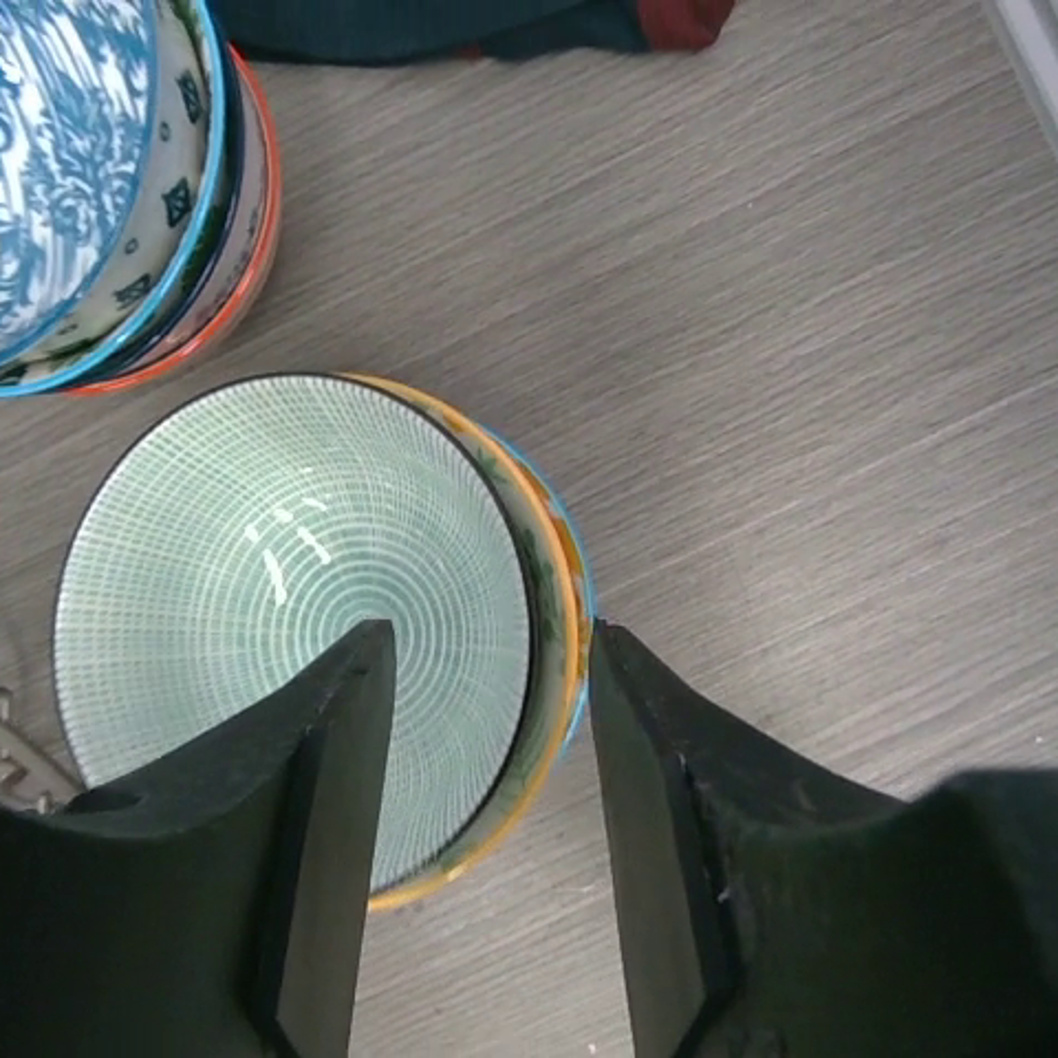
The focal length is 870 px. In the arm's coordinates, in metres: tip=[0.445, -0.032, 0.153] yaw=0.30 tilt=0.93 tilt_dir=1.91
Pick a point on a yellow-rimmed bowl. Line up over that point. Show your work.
Yellow-rimmed bowl: pixel (549, 706)
Where the gripper would land: (497, 635)
Gap right in the picture ~ 0.010 m
Gap up in the picture ~ -0.015 m
Picture right, in the arm's axes = (cos(yaw), sin(yaw)) = (cos(0.30), sin(0.30)) = (0.955, 0.296)
Picture up, in the arm's axes = (-sin(yaw), cos(yaw)) = (-0.296, 0.955)
Move = gap right * picture right + gap up * picture up = 0.010 * (0.955, 0.296) + (-0.015) * (-0.296, 0.955) = (0.014, -0.011) m
New position = tip + move = (0.445, -0.032) + (0.014, -0.011) = (0.459, -0.043) m
Distance to move = sqrt(0.014**2 + (-0.011)**2) = 0.018 m
Already lined up (within 0.02 m)? 0.018 < 0.02, so yes
